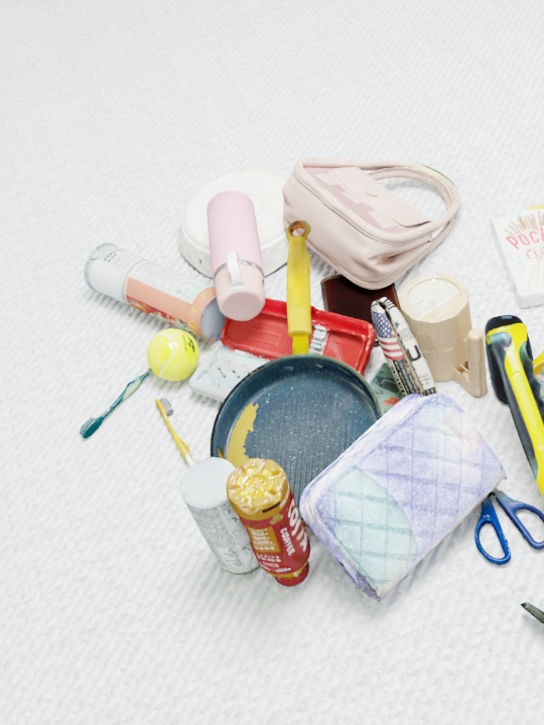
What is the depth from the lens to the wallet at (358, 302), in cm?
117.8
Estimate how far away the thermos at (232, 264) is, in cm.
116.8
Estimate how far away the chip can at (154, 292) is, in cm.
122.9
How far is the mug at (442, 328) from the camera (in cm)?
106.7
